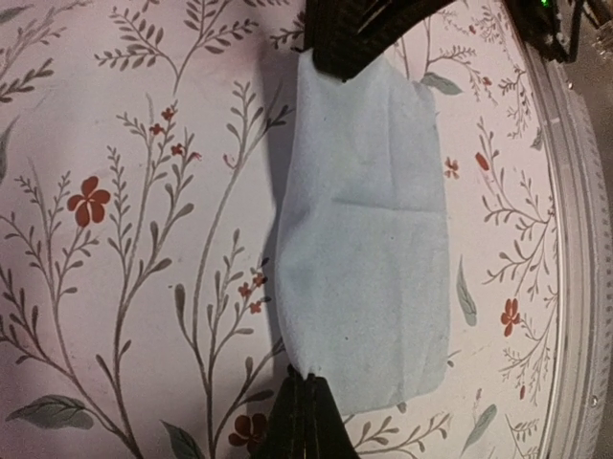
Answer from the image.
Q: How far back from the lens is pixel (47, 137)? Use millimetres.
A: 80 millimetres
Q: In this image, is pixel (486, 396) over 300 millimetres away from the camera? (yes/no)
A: No
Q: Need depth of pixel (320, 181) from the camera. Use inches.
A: 4 inches
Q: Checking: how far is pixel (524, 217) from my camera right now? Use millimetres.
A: 153 millimetres
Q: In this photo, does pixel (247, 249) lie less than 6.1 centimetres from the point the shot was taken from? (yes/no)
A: No
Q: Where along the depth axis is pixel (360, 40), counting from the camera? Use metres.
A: 0.09 metres
